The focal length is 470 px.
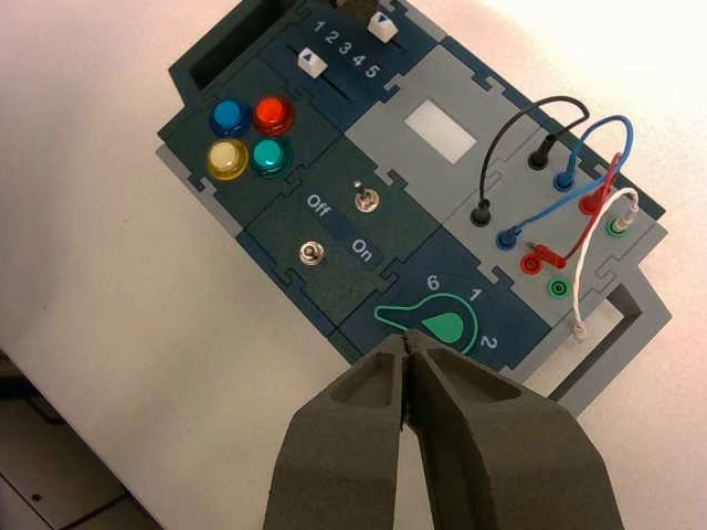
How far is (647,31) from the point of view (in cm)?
41.2

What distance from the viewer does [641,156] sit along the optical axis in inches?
15.42

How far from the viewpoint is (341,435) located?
0.252ft

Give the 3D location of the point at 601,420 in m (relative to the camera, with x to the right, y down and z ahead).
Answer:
(0.196, 0.123, 0.359)

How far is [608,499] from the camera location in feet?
0.224

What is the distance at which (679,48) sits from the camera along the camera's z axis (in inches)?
15.92

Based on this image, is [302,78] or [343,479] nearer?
[343,479]

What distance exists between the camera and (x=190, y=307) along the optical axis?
43.5 centimetres

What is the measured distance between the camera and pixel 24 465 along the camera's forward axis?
556 millimetres

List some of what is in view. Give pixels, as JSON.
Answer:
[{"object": "pale window", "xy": [441, 131]}]

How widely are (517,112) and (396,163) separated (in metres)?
0.094

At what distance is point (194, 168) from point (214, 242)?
9.8cm

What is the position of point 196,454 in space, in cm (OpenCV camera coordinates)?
(-13.5, 16.4, 40.8)

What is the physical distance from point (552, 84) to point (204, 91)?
0.302 metres

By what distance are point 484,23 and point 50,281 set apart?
485 mm

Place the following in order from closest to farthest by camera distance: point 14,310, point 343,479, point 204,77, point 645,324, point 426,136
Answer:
point 343,479, point 645,324, point 426,136, point 204,77, point 14,310

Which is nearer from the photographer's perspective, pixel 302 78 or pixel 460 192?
pixel 460 192

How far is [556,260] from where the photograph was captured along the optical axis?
28.4 cm
